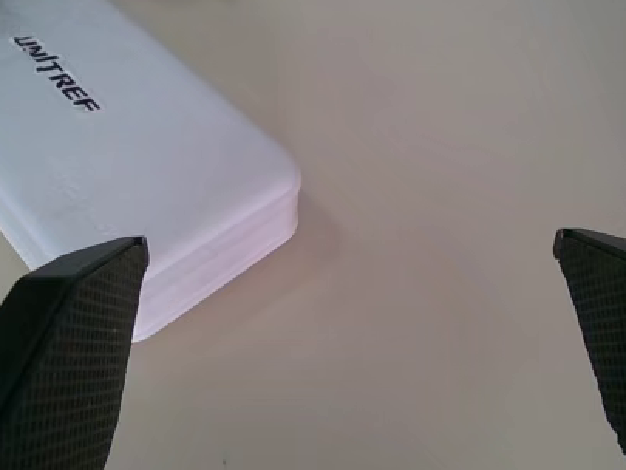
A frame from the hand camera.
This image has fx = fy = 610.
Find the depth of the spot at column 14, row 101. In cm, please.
17.5 cm

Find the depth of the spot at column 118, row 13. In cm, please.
20.7 cm

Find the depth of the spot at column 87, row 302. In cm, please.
7.7 cm

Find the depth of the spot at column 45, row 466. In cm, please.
6.6 cm

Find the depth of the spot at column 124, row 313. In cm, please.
9.3 cm

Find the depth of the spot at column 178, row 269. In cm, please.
15.4 cm

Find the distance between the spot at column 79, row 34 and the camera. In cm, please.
19.7 cm

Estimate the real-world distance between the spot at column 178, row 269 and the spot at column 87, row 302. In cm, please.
7.7 cm

